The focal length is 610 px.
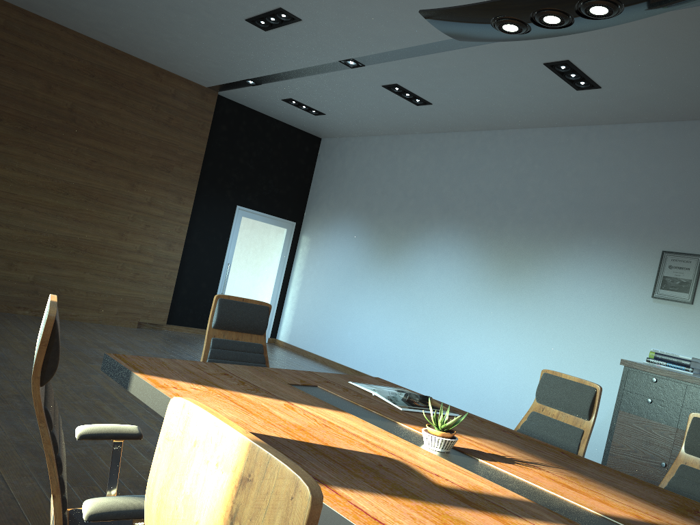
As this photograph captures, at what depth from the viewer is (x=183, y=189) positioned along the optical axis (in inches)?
356

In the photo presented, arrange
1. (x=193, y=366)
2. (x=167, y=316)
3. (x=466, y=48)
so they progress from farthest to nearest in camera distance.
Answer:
(x=167, y=316) > (x=466, y=48) > (x=193, y=366)

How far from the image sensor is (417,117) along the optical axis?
8.10 meters

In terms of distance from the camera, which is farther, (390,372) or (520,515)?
(390,372)

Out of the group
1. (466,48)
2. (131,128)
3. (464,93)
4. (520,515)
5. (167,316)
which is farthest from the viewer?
(167,316)

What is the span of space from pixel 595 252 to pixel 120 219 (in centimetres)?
623

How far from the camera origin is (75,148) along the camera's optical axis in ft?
26.2

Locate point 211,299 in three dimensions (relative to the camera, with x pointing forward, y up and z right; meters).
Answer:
(9.75, -0.14, -2.23)

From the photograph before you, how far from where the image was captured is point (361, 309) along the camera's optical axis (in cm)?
921

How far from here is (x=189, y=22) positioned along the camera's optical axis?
21.5 ft

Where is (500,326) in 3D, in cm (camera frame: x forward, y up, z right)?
(735, -44, 183)

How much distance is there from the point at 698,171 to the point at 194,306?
23.1ft

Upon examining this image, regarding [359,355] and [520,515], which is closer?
[520,515]

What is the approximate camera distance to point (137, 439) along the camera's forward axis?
2.13 meters

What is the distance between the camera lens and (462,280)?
7887 mm

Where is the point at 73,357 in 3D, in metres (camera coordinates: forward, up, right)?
(6.08, -0.68, -2.78)

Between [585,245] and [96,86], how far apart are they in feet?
21.3

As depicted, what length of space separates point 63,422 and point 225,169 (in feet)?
20.0

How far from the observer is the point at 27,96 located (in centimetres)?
753

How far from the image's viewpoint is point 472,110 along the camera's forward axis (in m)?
7.32

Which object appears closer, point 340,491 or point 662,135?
point 340,491

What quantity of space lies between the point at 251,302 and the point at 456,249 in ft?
15.8

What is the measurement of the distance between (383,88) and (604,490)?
5900 mm
